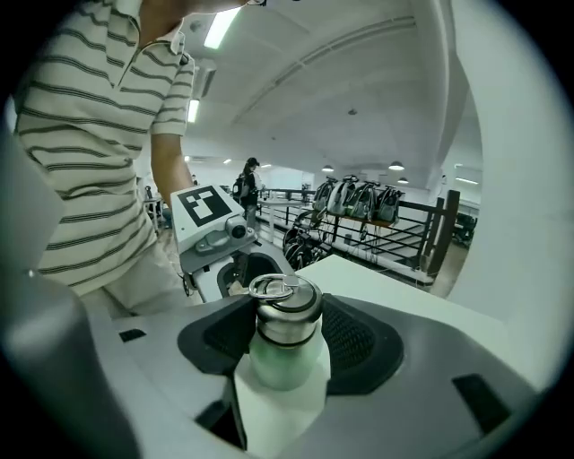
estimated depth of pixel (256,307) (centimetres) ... 9.1
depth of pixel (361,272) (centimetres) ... 36.5
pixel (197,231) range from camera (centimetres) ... 12.8
